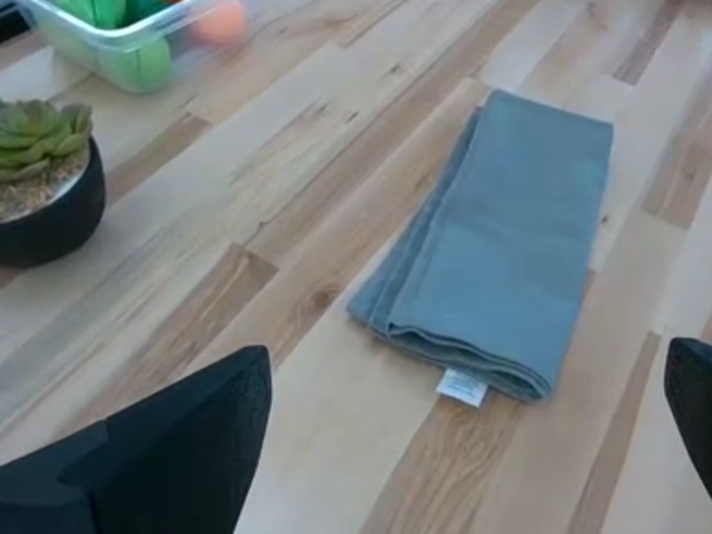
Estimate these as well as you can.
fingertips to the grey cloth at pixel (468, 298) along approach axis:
232 millimeters.
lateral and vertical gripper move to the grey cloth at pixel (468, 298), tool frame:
23 millimeters right; 85 millimeters down.
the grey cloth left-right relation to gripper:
Right.
